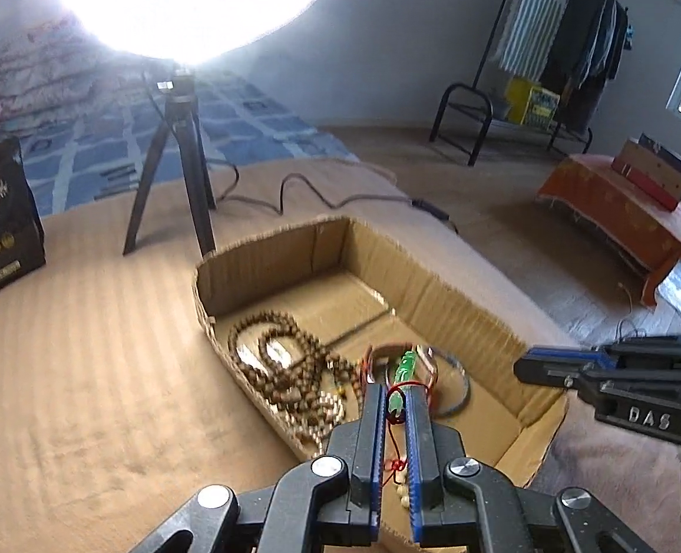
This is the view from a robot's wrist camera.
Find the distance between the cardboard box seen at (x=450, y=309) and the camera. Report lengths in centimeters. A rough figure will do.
29

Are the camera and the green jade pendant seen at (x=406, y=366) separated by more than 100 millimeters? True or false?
True

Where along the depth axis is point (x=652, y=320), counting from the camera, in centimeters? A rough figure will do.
99

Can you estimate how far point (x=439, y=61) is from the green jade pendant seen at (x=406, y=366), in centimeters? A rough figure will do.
208

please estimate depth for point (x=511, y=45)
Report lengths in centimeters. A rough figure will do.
144

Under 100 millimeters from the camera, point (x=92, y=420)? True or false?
False

